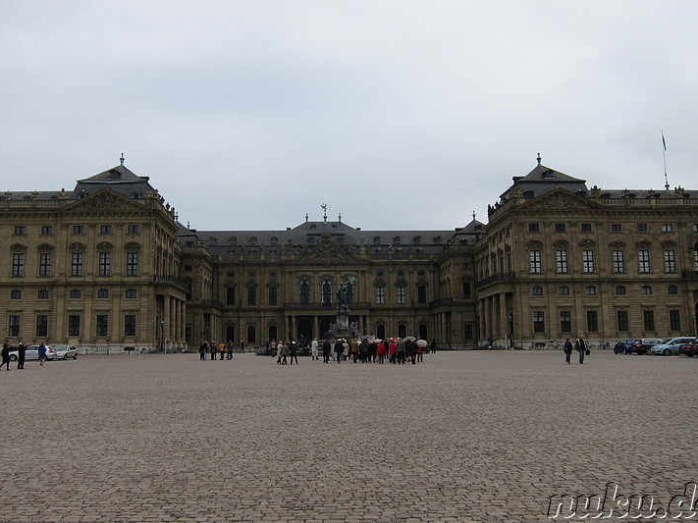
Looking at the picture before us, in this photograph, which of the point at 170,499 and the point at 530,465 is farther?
the point at 530,465

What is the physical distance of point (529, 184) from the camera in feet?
238

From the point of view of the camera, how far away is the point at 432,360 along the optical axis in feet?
149

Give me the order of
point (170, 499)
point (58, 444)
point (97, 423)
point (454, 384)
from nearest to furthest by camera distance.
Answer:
point (170, 499) → point (58, 444) → point (97, 423) → point (454, 384)

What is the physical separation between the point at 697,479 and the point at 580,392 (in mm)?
10951

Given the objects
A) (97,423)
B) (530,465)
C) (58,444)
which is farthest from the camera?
(97,423)

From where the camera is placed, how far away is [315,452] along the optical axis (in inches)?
399

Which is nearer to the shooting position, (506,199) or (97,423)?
(97,423)

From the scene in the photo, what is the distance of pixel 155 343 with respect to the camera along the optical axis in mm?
69117

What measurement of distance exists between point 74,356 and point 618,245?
5510 cm

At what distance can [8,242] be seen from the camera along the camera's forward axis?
2768 inches

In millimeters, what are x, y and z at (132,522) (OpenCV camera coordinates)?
(-2229, 2683, 6741)

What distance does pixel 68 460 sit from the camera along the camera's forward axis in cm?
959

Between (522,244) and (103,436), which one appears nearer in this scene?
(103,436)

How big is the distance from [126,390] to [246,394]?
182 inches

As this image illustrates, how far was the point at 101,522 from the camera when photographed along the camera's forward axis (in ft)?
22.0

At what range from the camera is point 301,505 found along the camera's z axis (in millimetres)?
7325

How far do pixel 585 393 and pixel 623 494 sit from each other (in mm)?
11517

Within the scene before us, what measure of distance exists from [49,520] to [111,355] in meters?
59.6

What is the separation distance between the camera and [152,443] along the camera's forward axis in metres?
11.0

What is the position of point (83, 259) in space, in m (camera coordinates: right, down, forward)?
(-28.32, -0.21, 69.97)

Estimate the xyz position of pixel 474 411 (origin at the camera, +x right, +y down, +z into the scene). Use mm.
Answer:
(2805, 3358, 14867)

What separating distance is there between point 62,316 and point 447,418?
63.8 m
